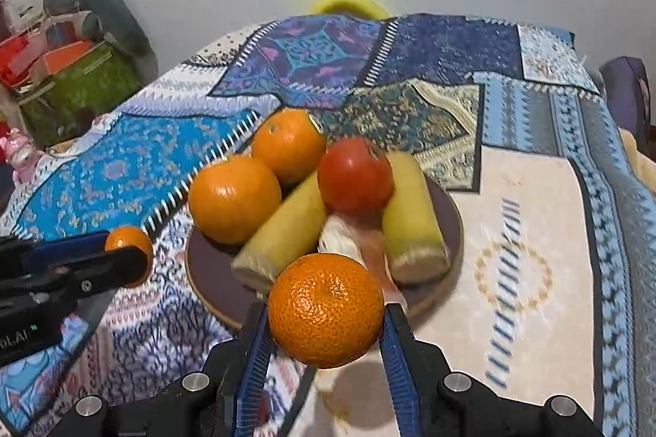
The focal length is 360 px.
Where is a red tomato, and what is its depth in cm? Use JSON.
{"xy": [354, 170], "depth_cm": 21.7}
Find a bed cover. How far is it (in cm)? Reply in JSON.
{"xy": [590, 292], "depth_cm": 18.7}
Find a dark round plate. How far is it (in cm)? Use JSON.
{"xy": [211, 276], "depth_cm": 23.1}
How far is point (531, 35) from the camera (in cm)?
40.9
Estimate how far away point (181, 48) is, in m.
1.357
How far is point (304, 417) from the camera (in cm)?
17.4
